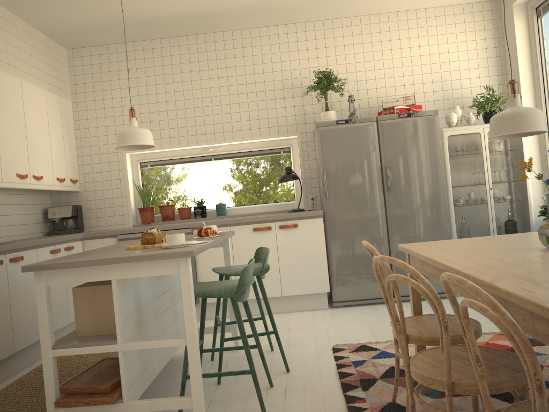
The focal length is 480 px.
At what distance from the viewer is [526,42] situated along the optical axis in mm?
4639

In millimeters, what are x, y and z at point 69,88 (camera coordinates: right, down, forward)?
(-2189, -1222, 5088)

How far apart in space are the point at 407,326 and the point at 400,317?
188 mm

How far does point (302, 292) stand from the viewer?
4.43 m

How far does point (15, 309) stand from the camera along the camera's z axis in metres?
3.39

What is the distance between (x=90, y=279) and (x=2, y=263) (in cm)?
151

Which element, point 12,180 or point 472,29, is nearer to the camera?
point 12,180

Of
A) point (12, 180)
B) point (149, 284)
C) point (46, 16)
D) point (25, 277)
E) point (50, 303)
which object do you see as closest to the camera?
point (50, 303)

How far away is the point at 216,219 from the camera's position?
502 cm

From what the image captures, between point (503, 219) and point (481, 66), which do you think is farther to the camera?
point (481, 66)

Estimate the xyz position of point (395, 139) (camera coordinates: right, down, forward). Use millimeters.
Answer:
(1125, -589, 4423)

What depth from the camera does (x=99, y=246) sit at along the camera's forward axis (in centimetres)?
452

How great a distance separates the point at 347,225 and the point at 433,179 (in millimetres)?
899

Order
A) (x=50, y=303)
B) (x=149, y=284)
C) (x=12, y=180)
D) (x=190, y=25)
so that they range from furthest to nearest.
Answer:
(x=190, y=25)
(x=12, y=180)
(x=149, y=284)
(x=50, y=303)

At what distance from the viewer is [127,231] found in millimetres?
4471

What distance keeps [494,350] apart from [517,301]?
71cm

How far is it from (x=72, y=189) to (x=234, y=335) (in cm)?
258

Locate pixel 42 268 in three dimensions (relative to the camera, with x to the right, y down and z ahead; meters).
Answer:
(-1.05, 0.30, 2.15)

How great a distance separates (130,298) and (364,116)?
11.1 feet

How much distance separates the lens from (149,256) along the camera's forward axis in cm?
213

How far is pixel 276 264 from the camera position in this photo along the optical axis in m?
4.44

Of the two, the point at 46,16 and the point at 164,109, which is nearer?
the point at 46,16

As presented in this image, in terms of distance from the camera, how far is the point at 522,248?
192 cm
